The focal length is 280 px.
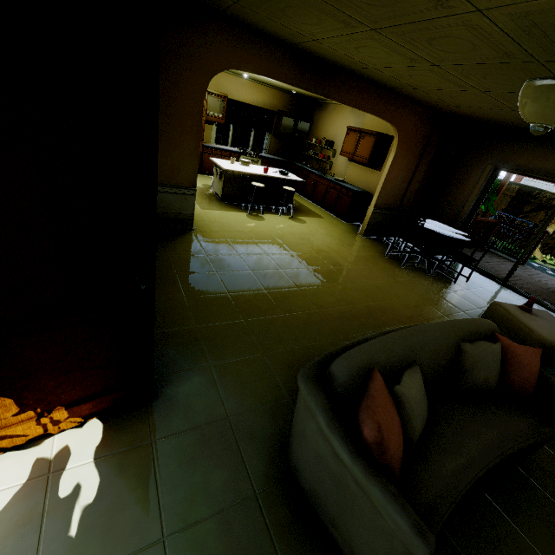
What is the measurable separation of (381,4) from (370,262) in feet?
12.5

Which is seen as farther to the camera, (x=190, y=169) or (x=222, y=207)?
(x=222, y=207)

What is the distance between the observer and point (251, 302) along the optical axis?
3268 millimetres

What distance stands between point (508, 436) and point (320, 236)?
463 centimetres

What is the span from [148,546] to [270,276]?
2.95 m

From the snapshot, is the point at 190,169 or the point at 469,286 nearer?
the point at 190,169

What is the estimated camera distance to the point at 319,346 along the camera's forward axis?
2865 mm

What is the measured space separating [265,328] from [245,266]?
4.35 feet

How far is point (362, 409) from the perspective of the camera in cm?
129

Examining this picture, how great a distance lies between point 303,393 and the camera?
1422 mm

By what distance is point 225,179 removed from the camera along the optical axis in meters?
6.18

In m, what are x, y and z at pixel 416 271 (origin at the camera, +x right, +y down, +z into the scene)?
(2.72, -0.11, 5.43)

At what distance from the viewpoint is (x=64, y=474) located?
149 cm

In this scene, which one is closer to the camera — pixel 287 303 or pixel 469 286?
pixel 287 303

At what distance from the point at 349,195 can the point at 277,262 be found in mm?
3961

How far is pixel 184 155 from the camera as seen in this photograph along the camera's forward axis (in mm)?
4047

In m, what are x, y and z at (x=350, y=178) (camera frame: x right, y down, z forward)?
(2.11, -2.86, 7.98)

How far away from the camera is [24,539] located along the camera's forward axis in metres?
1.26

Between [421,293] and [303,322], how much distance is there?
2.55 metres

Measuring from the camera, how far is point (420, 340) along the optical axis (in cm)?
179

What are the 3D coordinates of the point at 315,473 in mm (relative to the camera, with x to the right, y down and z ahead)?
(201, 1046, 1478)

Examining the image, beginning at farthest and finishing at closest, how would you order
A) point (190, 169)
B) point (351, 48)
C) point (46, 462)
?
point (190, 169)
point (351, 48)
point (46, 462)

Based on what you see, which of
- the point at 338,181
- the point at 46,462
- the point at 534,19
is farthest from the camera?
the point at 338,181
